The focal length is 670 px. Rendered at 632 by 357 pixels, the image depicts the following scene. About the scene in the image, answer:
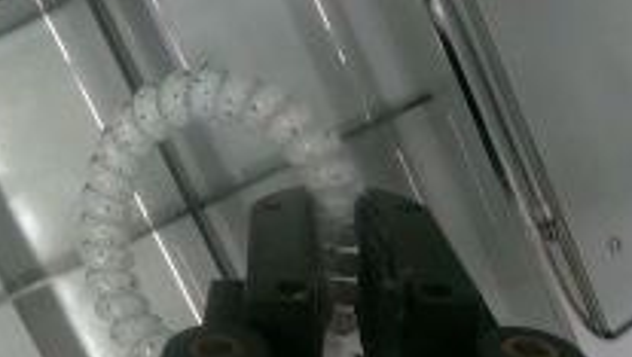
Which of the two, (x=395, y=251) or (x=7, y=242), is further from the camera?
(x=7, y=242)

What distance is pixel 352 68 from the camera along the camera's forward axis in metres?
0.171

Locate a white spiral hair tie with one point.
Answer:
(148, 175)

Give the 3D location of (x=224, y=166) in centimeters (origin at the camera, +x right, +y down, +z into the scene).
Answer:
(-2.3, -0.3, 16.8)

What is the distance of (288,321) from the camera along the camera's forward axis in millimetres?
77

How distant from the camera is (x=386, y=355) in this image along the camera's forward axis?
0.083 m

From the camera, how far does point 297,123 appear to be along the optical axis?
0.099 metres

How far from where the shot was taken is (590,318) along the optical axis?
14.2cm

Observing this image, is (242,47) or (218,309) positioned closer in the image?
(218,309)

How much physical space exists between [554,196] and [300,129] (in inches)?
4.26

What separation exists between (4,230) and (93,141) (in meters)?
0.032

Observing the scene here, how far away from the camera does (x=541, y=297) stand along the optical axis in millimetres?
185

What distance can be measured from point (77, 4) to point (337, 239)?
0.316ft

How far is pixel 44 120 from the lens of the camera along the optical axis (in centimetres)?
16.2

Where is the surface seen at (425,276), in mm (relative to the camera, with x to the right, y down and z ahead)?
(13, 12, 81)

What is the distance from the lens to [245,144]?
16.9cm

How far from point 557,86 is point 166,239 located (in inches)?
4.35

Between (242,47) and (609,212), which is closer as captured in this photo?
(242,47)
